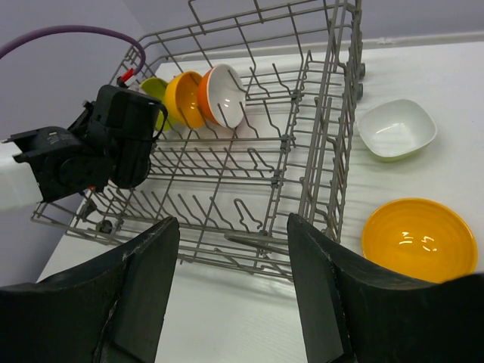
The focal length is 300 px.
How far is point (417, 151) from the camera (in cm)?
44.9
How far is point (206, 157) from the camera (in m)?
0.583
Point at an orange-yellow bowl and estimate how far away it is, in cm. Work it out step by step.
Pixel: (184, 99)
Edge pixels: (182, 73), (184, 125)
Span in the image = √((184 - 182)² + (125 - 73)²) = 52 px
Actual span ≈ 9.5 cm
Distance from the camera = focal length × actual span / span in the image = 300 × 9.5 / 52 = 54.8 cm
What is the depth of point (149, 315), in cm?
10.2
